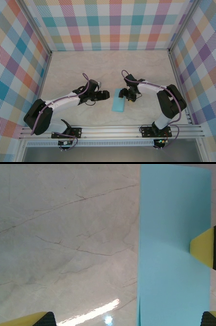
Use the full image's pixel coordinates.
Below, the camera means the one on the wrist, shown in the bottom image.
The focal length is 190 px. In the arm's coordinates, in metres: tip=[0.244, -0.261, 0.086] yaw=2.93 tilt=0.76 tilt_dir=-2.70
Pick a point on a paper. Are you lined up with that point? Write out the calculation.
Paper: at (174, 272)
Spot straight below the gripper: (73, 293)
Gap right in the image: about 0.114 m
Gap up in the image: about 0.005 m
Image right, in the arm's axes = (cos(yaw), sin(yaw)) = (cos(2.93), sin(2.93)) = (-0.978, 0.210)
Image up, in the arm's axes = (-sin(yaw), cos(yaw)) = (-0.210, -0.978)
Move = gap right * image right + gap up * image up = 0.114 * (-0.978, 0.210) + 0.005 * (-0.210, -0.978) = (-0.113, 0.019) m
Target = tip + move = (0.244, -0.261) + (-0.113, 0.019) = (0.131, -0.242) m
Distance to move = sqrt((-0.113)^2 + 0.019^2) = 0.115 m
Lined up (within 0.02 m)? 0.115 >= 0.02, so no
